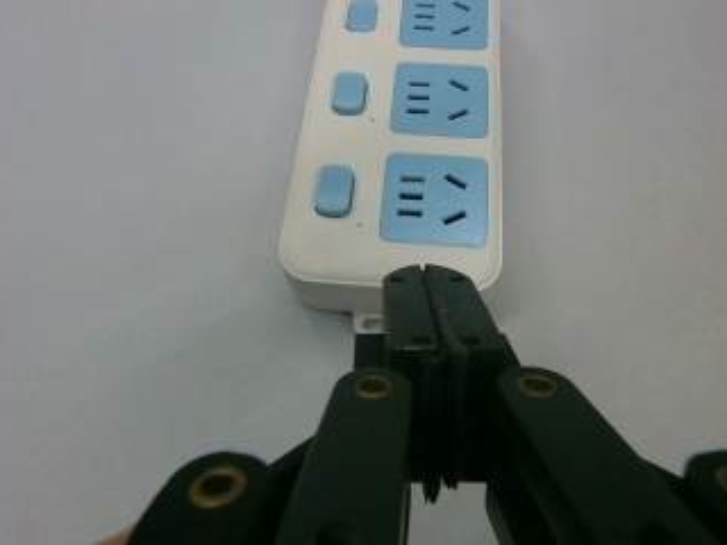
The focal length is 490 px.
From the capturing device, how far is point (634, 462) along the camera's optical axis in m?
0.056

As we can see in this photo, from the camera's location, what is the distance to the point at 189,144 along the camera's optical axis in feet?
0.702

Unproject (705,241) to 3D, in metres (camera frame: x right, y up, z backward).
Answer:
(0.132, 0.012, -0.184)

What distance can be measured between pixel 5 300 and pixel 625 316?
0.229m

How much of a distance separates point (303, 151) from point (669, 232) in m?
0.143

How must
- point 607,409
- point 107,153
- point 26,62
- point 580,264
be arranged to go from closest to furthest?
point 607,409
point 580,264
point 107,153
point 26,62

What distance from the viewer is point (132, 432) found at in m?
0.166

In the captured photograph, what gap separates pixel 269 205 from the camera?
0.655ft

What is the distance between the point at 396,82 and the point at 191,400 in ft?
0.442

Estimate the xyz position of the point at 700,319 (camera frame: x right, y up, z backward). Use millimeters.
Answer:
(122, -17, -172)

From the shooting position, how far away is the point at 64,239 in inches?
7.79

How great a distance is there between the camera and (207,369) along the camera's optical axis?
0.174 meters

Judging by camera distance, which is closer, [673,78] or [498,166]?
[498,166]

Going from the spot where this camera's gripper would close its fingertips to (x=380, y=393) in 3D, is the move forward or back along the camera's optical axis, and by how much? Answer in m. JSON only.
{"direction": "back", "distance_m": 0.041}

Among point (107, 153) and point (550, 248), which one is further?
point (107, 153)

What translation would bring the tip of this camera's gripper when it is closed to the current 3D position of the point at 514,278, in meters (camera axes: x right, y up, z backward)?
(0.042, 0.005, -0.069)

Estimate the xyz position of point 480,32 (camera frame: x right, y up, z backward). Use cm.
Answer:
(4.6, 9.4, -19.1)

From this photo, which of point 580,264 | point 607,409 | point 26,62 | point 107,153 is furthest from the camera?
point 26,62

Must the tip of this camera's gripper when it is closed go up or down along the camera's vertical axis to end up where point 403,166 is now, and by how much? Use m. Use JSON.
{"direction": "up", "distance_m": 0.043}

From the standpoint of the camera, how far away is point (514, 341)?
0.565ft

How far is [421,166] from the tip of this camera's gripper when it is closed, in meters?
0.070

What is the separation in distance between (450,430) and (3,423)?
0.539 ft

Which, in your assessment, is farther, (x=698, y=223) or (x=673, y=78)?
(x=673, y=78)

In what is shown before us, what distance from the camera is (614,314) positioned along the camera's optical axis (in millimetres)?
174

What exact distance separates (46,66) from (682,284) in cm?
29.3

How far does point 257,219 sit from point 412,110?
2.87 inches

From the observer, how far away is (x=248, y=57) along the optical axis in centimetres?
23.3
